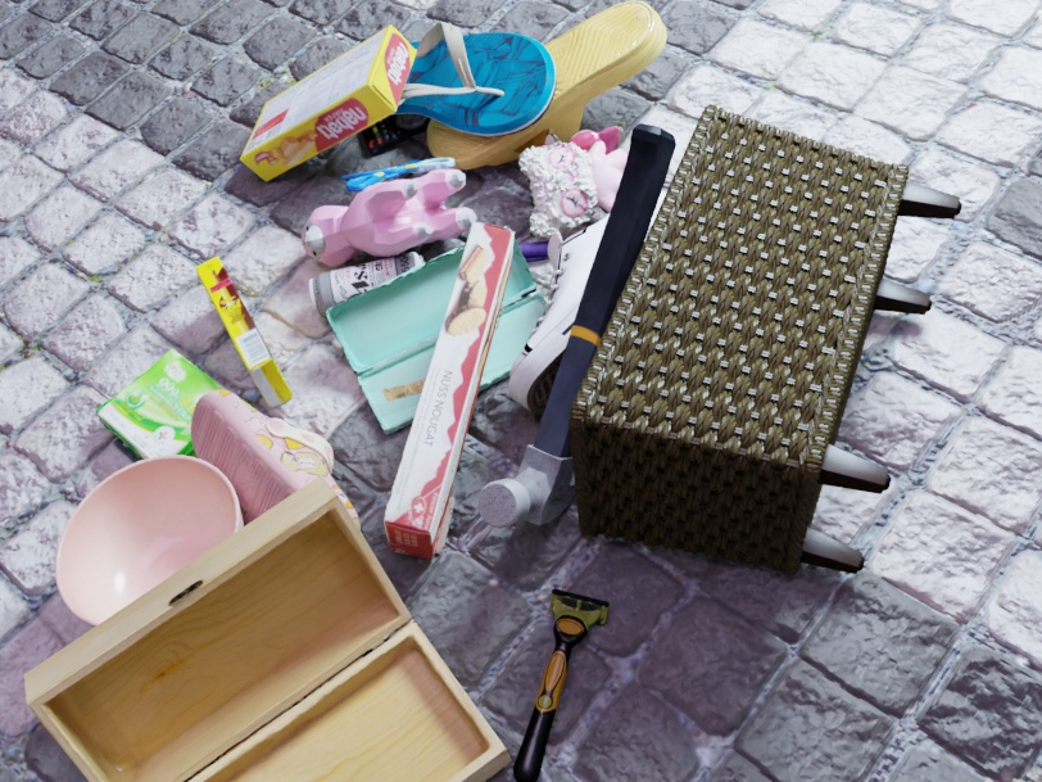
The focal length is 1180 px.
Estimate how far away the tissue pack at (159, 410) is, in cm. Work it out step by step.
Edges: (205, 371), (127, 449)
Real span across the view ~ 9.8 cm
Span in the image = sqrt((205 - 127)**2 + (449 - 371)**2) = 110 px
Depth = focal length * real span / span in the image = 1180 * 9.8 / 110 = 105.1 cm
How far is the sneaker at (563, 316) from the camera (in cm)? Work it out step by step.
Edges: (606, 216), (534, 416)
Real span across the view ~ 18.3 cm
Span in the image = sqrt((606 - 534)**2 + (416 - 216)**2) = 213 px
Depth = focal length * real span / span in the image = 1180 * 18.3 / 213 = 101.4 cm
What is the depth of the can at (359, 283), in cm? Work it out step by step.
Edges: (315, 307), (419, 253)
Real span across the view ~ 10.9 cm
Span in the image = sqrt((419 - 315)**2 + (307 - 253)**2) = 117 px
Depth = focal length * real span / span in the image = 1180 * 10.9 / 117 = 109.9 cm
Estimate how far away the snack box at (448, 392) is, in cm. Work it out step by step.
Edges: (488, 224), (408, 556)
Real span across the view ~ 27.7 cm
Span in the image = sqrt((488 - 408)**2 + (556 - 224)**2) = 342 px
Depth = focal length * real span / span in the image = 1180 * 27.7 / 342 = 95.6 cm
